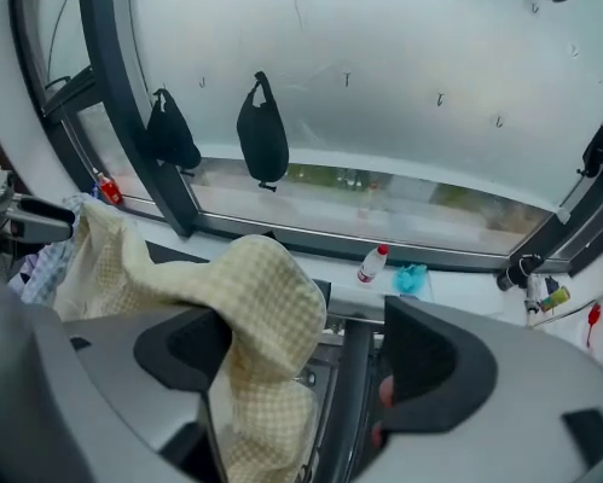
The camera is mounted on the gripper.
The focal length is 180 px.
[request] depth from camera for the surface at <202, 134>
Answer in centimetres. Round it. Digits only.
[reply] 44
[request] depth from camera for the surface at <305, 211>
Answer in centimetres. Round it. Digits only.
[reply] 67
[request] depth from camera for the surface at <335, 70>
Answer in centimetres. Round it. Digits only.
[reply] 27
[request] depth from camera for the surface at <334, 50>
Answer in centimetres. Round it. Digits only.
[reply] 24
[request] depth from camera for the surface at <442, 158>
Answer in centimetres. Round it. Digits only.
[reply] 37
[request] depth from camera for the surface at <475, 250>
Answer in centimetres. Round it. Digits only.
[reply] 68
